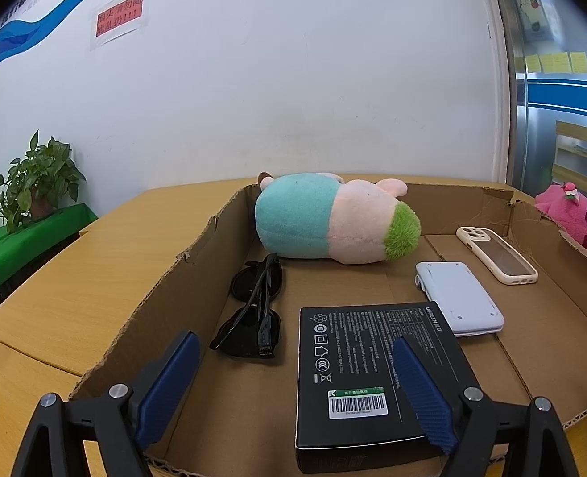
Prompt: Which one's further back, point (x=301, y=259) or point (x=347, y=425)? Format: JSON
Response: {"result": "point (x=301, y=259)"}

Prompt: Which one's further back, point (x=347, y=297) or point (x=211, y=300)? Format: JSON
Response: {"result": "point (x=347, y=297)"}

Prompt: Which one's further back, point (x=337, y=248) or point (x=289, y=149)? Format: JSON
Response: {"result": "point (x=289, y=149)"}

Prompt: Point (x=371, y=62) — depth (inches)? Roughly is fine. Format: JSON
Response: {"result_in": 28}

Prompt: Q: distance between point (x=371, y=62) and point (x=289, y=149) (inches)? Roughly is fine. Format: JSON
Response: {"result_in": 15}

